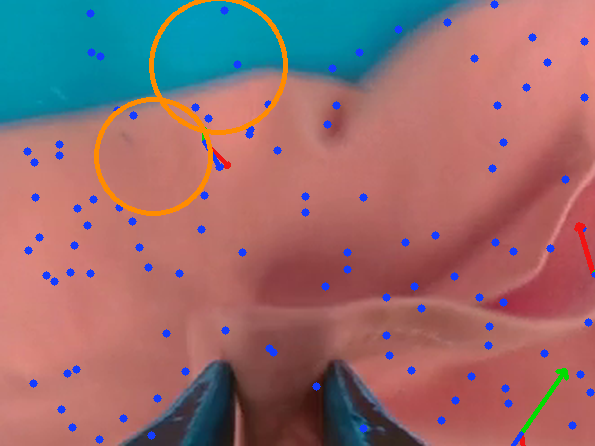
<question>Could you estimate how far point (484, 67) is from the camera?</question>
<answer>18.0 cm</answer>
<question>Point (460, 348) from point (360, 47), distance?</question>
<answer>8.3 cm</answer>
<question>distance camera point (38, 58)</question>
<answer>18.6 cm</answer>
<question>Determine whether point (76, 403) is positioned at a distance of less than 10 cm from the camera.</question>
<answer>No</answer>
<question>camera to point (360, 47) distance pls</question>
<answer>19.2 cm</answer>
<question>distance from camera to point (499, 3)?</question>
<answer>18.4 cm</answer>
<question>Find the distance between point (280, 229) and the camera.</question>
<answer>18.0 cm</answer>
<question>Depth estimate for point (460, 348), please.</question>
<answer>16.5 cm</answer>
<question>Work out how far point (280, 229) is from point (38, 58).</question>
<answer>7.7 cm</answer>
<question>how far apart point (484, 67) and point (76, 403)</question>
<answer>13.7 cm</answer>
